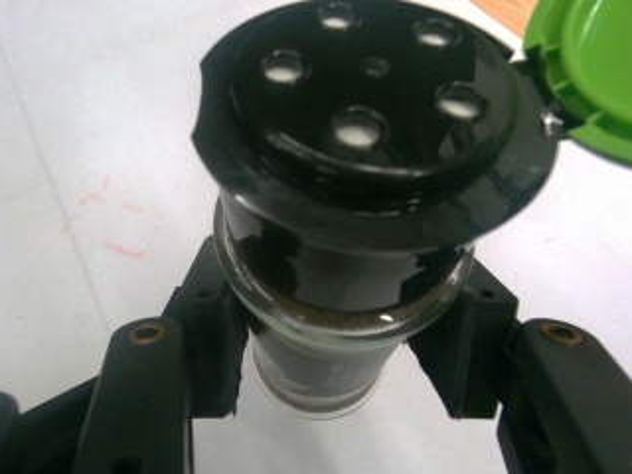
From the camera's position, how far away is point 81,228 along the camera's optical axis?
196 millimetres

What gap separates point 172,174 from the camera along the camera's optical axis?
0.708 ft

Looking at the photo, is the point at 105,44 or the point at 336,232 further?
the point at 105,44

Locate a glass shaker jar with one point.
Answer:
(374, 127)

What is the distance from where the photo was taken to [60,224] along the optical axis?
19.7cm

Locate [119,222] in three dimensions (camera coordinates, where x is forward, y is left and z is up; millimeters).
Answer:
(199, 94, 7)

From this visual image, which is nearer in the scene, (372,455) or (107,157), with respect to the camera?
(372,455)

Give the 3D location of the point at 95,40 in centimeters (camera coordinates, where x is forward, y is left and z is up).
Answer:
(26.4, 14.1, 12.6)

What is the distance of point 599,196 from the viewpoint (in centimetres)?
22.6

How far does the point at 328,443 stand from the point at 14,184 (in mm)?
193

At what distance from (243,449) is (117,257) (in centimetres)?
10.0

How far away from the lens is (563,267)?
0.668 feet

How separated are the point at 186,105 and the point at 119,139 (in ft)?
0.14

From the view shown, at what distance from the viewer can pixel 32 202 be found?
0.660 feet

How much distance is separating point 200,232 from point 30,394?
9.4cm

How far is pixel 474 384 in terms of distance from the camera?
3.16 inches

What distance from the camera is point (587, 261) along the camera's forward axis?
20.6cm

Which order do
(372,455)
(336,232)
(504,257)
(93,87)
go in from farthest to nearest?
(93,87) → (504,257) → (372,455) → (336,232)
